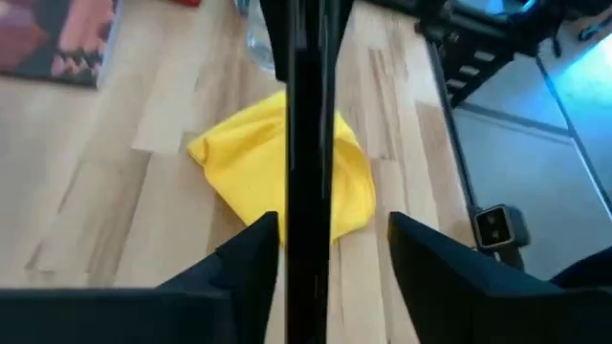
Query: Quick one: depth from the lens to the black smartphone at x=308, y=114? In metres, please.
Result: 0.076 metres
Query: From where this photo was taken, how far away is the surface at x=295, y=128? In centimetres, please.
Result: 7.7 centimetres
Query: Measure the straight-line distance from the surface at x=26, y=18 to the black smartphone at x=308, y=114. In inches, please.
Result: 17.1 inches
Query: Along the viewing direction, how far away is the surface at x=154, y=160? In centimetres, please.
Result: 31.9 centimetres
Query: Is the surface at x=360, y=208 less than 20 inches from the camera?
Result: yes
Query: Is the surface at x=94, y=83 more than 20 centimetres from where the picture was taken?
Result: yes
